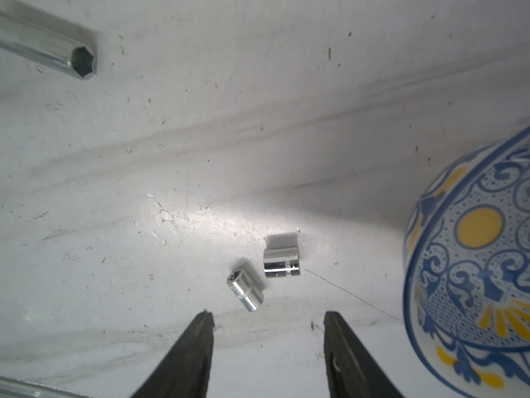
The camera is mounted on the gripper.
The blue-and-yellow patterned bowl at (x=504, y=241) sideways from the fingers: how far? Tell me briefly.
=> Roughly 127 mm to the right.
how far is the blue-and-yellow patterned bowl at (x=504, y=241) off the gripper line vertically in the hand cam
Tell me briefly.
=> Around 11 mm up, I think.
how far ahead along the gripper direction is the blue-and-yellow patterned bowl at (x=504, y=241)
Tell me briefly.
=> 39 mm from the fingertips.
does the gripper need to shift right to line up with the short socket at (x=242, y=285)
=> no
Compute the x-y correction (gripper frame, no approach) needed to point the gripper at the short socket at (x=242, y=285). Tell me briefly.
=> Move 19 mm to the left and 26 mm down.
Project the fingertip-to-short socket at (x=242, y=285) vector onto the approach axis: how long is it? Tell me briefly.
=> 44 mm from the fingertips.
